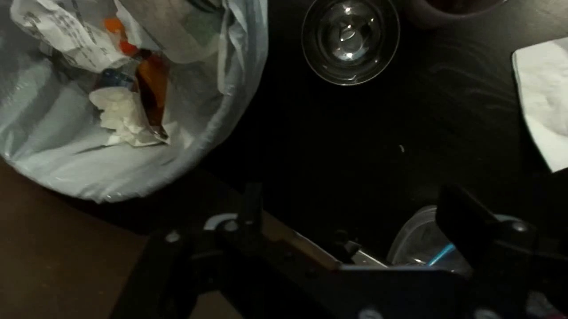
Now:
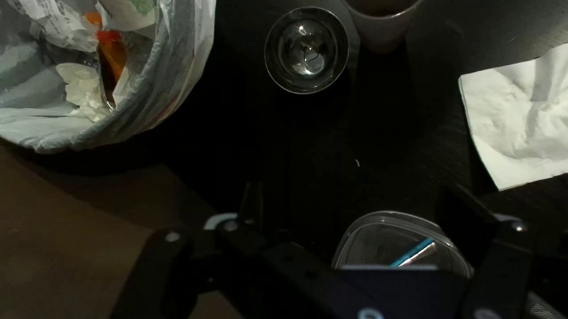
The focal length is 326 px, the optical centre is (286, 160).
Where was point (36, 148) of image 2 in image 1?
[98, 202]
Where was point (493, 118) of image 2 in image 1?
[548, 95]
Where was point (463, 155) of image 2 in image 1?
[513, 135]
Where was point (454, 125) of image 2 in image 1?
[505, 105]
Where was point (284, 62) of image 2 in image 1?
[325, 49]
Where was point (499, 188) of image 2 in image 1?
[553, 170]
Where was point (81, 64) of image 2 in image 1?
[113, 86]
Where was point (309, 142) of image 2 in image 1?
[348, 129]
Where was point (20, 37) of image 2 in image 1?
[30, 56]
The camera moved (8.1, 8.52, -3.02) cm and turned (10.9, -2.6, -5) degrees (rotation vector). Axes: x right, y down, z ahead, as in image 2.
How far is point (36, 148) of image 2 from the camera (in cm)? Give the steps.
Match in image 1: (98, 202)
Lens distortion: small
Corrected for the turn = (98, 202) rotated by (-10.9, 2.6, 5) degrees = (105, 249)
Shift in y = 249 − 148 = 101 px
Pixels from centre = 249 − 160 = 89 px
Depth = (focal length × move down − pixels from centre × move ahead) ÷ shift = (326 × 8.52 − 89 × (-3.02)) ÷ 101 = (2777.52 − (-268.78)) ÷ 101 = 3046.3 ÷ 101 = 30.2 cm
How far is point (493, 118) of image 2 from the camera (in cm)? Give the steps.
Match in image 1: (548, 95)
Lens distortion: small
Corrected for the turn = (548, 95) rotated by (-10.9, 2.6, 5) degrees = (572, 181)
Shift in x = 572 − 493 = 79 px
Pixels from centre = 572 − 286 = 286 px
Depth = (focal length × move right − pixels from centre × move ahead) ÷ shift = (326 × 8.1 − 286 × (-3.02)) ÷ 79 = (2640.6 − (-863.72)) ÷ 79 = 3504.32 ÷ 79 = 44.4 cm
